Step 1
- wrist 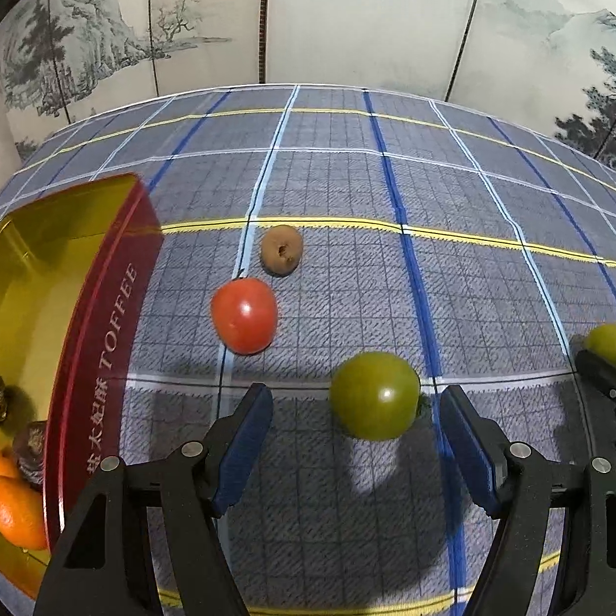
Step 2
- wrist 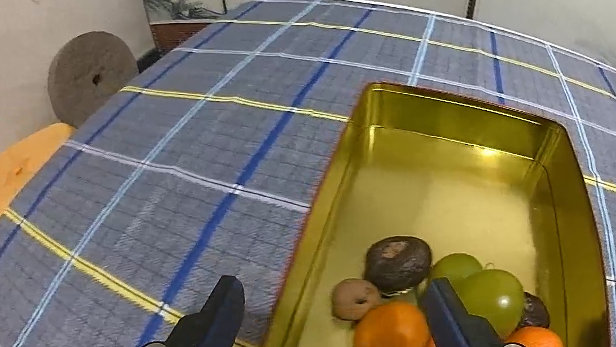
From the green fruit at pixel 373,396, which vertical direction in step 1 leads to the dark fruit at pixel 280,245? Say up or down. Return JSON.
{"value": "up"}
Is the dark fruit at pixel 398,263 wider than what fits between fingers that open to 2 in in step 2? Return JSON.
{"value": false}
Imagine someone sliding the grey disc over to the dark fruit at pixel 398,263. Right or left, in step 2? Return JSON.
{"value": "right"}
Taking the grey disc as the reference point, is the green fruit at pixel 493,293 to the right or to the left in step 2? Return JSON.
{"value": "right"}
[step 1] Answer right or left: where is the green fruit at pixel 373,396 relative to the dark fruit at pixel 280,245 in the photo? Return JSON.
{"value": "right"}
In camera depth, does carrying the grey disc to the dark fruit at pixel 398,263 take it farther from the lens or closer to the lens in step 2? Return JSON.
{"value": "closer"}
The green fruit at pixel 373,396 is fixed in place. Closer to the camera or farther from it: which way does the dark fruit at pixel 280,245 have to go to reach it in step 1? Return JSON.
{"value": "closer"}
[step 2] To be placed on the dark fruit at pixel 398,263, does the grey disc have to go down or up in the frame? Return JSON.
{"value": "down"}
